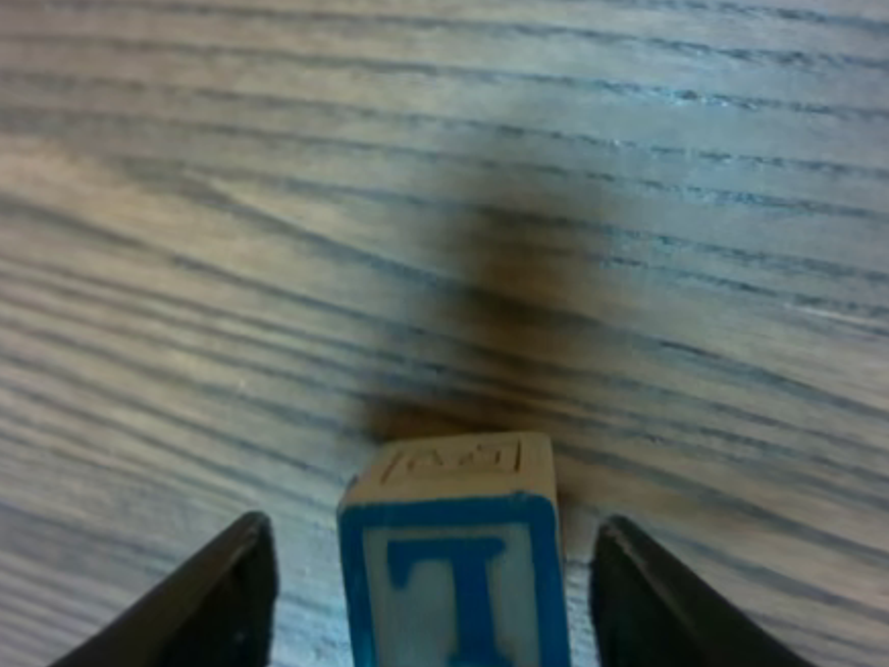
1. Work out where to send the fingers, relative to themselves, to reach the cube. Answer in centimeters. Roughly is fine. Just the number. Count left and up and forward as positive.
+0, +1, +0
